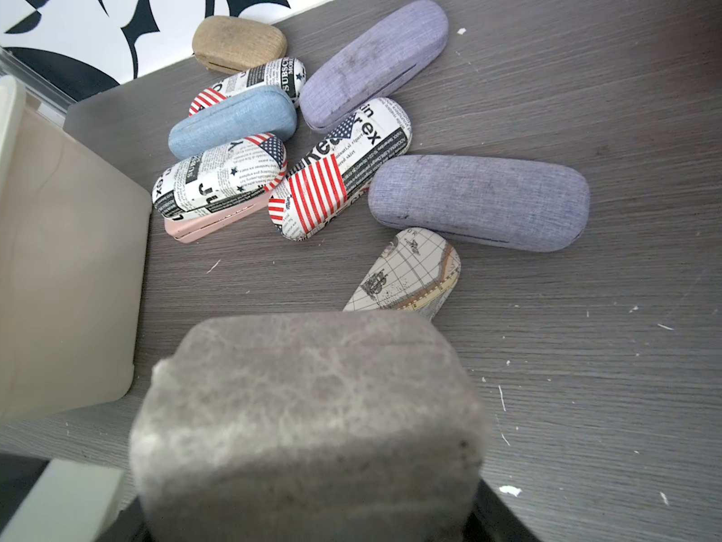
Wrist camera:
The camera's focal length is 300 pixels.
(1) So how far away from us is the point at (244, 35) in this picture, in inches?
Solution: 14.5 inches
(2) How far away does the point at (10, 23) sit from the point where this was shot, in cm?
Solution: 42.1 centimeters
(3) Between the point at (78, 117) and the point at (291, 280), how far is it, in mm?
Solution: 598 millimeters
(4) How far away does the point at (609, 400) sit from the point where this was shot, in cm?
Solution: 22.8 centimeters
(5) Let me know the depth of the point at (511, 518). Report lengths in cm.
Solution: 6.2 centimeters
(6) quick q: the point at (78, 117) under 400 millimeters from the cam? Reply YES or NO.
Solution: NO
